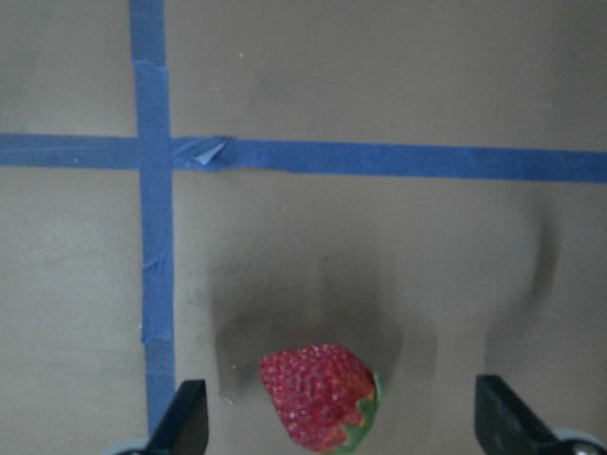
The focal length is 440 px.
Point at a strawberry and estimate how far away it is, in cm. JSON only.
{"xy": [325, 395], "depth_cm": 13.0}
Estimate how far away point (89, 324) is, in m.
0.148
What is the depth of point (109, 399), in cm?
15.4
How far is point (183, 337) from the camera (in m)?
0.150
